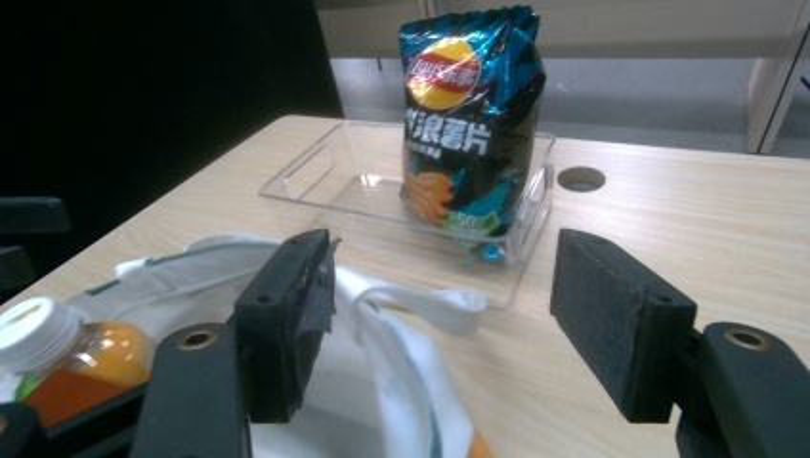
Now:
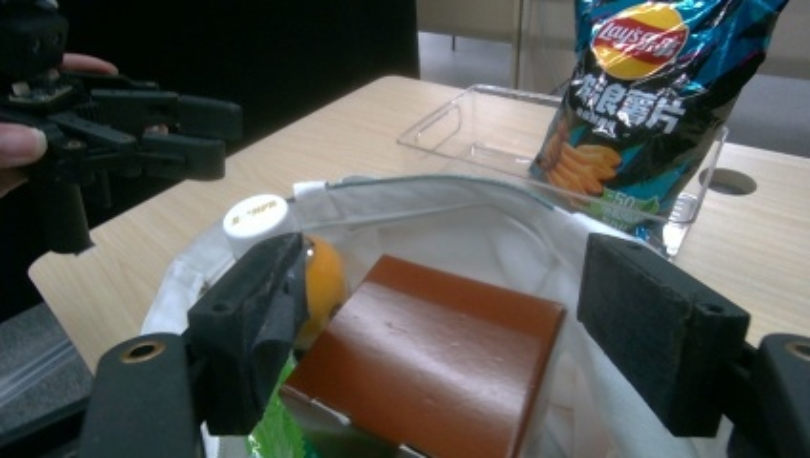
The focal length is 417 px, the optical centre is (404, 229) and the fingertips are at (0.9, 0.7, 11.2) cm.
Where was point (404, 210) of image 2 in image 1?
[223, 275]
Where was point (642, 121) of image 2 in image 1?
[460, 146]
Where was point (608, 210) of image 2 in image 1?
[456, 230]
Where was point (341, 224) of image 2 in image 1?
[175, 295]
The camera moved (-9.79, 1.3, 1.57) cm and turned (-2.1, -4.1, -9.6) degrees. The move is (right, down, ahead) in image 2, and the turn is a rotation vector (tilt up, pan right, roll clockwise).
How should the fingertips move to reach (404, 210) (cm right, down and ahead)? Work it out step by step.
Match in image 1: (223, 275)
Lens distortion: small
Without the rotation = (223, 275) rotated by (2.1, 4.1, 9.6) degrees = (254, 231)
Parallax in x = 254 - 404 = -150 px
Pixels from centre = 254 - 404 = -150 px
Depth = (focal length × move right - pixels from centre × move ahead) / parallax = (417 × (-9.79) - (-150) × 1.57) / (-150) = (-4082.43 - (-235.5)) / (-150) = -3846.93 / (-150) = 25.6 cm
Right of the camera = (x - centre x) × depth / focal length = (404 - 404) × 25.6 / 417 = 0.0 cm
Down from the camera = (y - centre y) × depth / focal length = (210 - 229) × 25.6 / 417 = -1.2 cm
Offset = (right, down, depth) - fingertips = (0.0, -1.2, 25.6) - (0.9, 0.7, 11.2) = (-0.9, -1.9, 14.4) cm
Between the fingers? no
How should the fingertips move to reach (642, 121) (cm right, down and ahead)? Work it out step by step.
Match in image 1: (460, 146)
Lens distortion: small
Without the rotation = (460, 146) rotated by (2.1, 4.1, 9.6) degrees = (506, 142)
Parallax in x = 506 - 642 = -136 px
Pixels from centre = 506 - 404 = 102 px
Depth = (focal length × move right - pixels from centre × move ahead) / parallax = (417 × (-9.79) - 102 × 1.57) / (-136) = (-4082.43 - 160.14) / (-136) = -4242.57 / (-136) = 31.2 cm
Right of the camera ≈ 18.0 cm
Down from the camera ≈ -8.2 cm
Offset = (right, down, depth) - fingertips = (18.0, -8.2, 31.2) - (0.9, 0.7, 11.2) = (17.1, -8.9, 20.0) cm
Between the fingers? no
